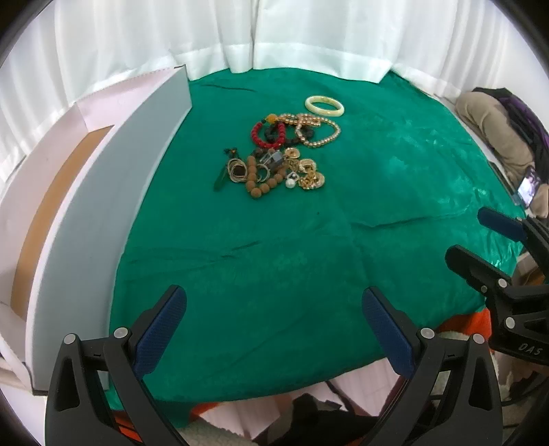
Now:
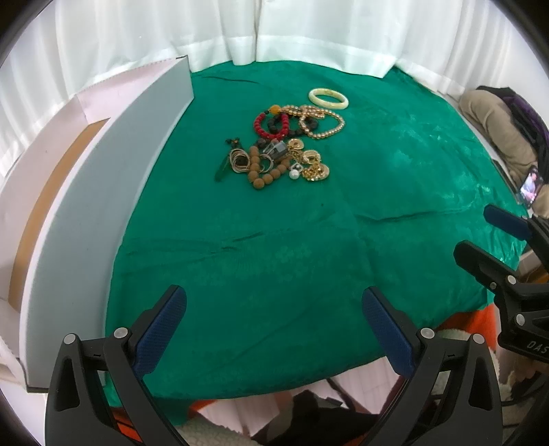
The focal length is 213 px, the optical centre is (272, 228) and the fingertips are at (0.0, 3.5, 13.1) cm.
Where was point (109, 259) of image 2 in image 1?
[112, 267]
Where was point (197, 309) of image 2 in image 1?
[198, 315]
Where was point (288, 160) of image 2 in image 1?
[284, 169]
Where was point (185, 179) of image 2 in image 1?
[184, 189]
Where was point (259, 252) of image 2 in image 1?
[257, 260]
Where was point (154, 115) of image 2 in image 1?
[154, 125]
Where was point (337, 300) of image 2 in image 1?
[333, 306]
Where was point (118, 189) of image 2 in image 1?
[120, 199]
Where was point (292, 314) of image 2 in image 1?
[289, 320]
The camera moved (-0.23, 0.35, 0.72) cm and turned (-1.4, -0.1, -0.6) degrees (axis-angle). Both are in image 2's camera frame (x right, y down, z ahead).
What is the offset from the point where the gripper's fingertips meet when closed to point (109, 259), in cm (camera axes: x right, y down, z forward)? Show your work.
Same point in image 1: (112, 267)
Lens distortion: too large to triangulate
Depth ≈ 17.1 cm
Right of the camera ≈ -16.7 cm
Down from the camera ≈ 3.1 cm
From the fingertips = (right, down, depth) - fingertips = (-16.7, 3.1, 17.1) - (0.0, 3.5, 13.1) = (-16.7, -0.4, 4.0) cm
Between the fingers? no
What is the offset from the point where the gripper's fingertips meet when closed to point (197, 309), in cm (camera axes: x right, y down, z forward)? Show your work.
Same point in image 1: (198, 315)
Lens distortion: too large to triangulate
Depth ≈ 16.9 cm
Right of the camera ≈ -6.5 cm
Down from the camera ≈ 7.0 cm
From the fingertips = (right, down, depth) - fingertips = (-6.5, 7.0, 16.9) - (0.0, 3.5, 13.1) = (-6.5, 3.5, 3.8) cm
Between the fingers? no
